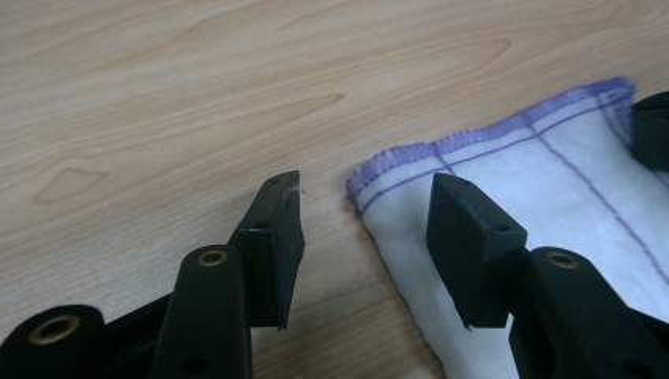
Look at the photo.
- Distance (the surface at 22,101, the surface at 546,26): 243 millimeters
- the surface at 532,155 depth from viewpoint: 125 millimeters
- the surface at 21,147 depth: 116 millimeters
- camera depth of the surface at 73,27: 144 millimeters
- depth reading for the surface at 658,212: 113 millimeters
- measured depth of the surface at 22,101: 124 millimeters
- the surface at 73,27 → the surface at 658,212 length: 234 millimeters
- deeper of the surface at 496,123 and the surface at 546,26: The surface at 546,26
